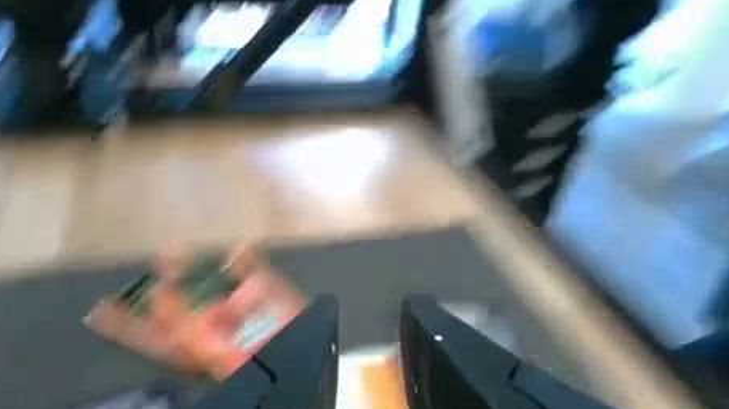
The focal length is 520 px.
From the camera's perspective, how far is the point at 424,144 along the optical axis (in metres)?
0.545

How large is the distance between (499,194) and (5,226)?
0.392 m

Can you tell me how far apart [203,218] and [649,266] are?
1.754 meters

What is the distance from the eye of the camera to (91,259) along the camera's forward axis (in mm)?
328

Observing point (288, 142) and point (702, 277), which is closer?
point (288, 142)

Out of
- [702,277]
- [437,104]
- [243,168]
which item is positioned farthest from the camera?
[702,277]

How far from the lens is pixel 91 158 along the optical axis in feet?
1.437

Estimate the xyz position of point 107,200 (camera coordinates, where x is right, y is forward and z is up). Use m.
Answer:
(-0.200, 0.388, 0.003)

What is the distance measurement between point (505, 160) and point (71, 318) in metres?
0.521

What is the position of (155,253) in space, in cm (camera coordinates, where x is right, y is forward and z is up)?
(-14.3, 34.1, -3.3)

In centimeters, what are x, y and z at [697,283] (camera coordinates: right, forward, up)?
(105.6, 170.6, -25.3)

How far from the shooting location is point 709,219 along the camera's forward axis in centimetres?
207.5

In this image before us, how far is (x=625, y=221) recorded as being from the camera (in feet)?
6.573

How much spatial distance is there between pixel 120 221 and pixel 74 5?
20.0cm

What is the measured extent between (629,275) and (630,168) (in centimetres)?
87.6

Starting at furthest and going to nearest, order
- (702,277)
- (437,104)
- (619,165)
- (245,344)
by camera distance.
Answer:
(619,165) → (702,277) → (437,104) → (245,344)

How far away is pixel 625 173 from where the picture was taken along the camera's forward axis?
7.756 ft

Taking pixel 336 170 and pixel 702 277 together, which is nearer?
pixel 336 170

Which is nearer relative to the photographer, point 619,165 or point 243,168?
point 243,168

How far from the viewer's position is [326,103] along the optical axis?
559 millimetres

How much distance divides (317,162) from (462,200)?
136 millimetres

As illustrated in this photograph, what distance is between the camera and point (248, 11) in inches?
31.02

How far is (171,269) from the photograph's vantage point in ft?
1.079
